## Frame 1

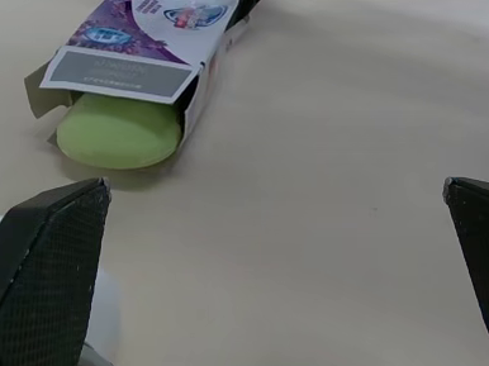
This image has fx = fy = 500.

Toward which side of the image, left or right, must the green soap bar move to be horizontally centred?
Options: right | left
right
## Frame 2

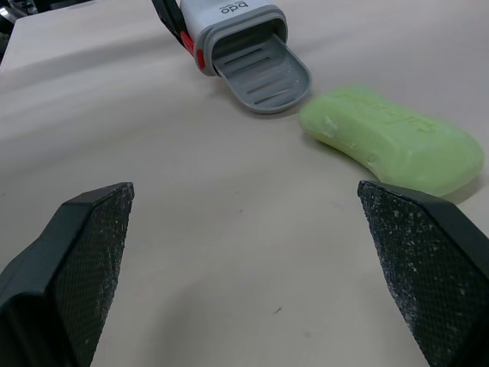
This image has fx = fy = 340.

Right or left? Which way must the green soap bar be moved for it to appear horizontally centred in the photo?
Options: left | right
left
